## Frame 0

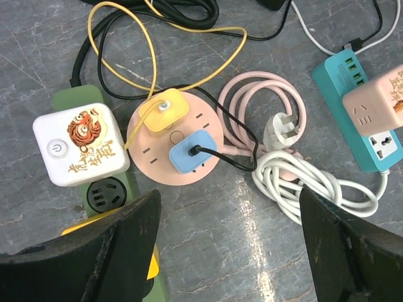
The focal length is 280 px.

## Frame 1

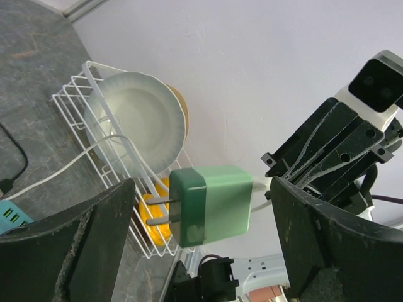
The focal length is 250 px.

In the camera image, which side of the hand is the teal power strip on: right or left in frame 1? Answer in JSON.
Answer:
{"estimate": "left"}
